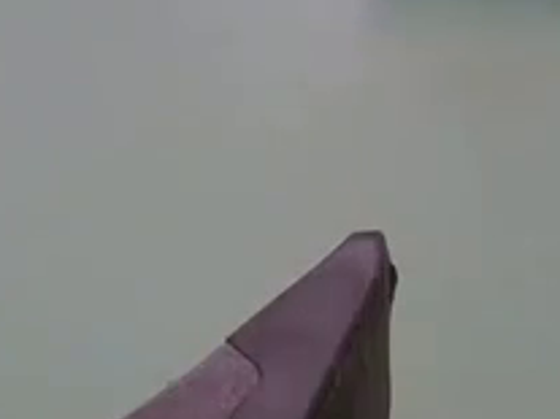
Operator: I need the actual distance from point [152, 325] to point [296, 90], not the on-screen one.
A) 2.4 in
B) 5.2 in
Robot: B) 5.2 in
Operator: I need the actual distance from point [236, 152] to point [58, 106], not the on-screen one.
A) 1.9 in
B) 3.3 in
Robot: B) 3.3 in
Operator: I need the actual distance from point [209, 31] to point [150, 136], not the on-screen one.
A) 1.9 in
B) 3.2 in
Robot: B) 3.2 in
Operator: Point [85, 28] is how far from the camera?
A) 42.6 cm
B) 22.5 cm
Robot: A) 42.6 cm
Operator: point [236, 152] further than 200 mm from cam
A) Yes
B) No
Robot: A) Yes
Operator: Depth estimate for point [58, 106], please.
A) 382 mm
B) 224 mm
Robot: A) 382 mm
